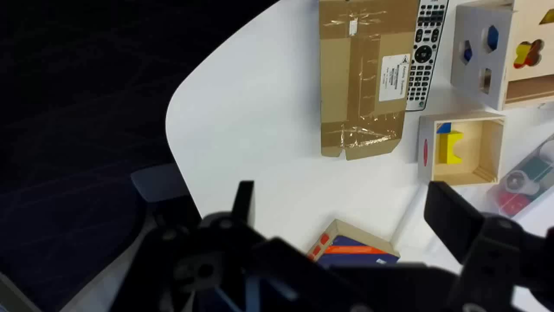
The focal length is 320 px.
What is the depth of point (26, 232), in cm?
177.0
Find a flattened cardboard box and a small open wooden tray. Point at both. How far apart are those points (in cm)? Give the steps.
Flattened cardboard box: at (366, 86), depth ≈ 53.8 cm
Small open wooden tray: at (462, 178), depth ≈ 64.2 cm
Gap across the image ≈ 27.6 cm
Depth gap = 64.2 − 53.8 = 10.4 cm
Straight-line distance = √(gap across the image² + depth gap²) = √(27.6² + 10.4²) = 29.5 cm
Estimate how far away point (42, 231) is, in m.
1.767
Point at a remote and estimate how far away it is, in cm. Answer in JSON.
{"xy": [426, 56], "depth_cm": 55.8}
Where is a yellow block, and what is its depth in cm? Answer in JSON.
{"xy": [450, 147], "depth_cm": 61.7}
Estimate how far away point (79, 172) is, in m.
1.593
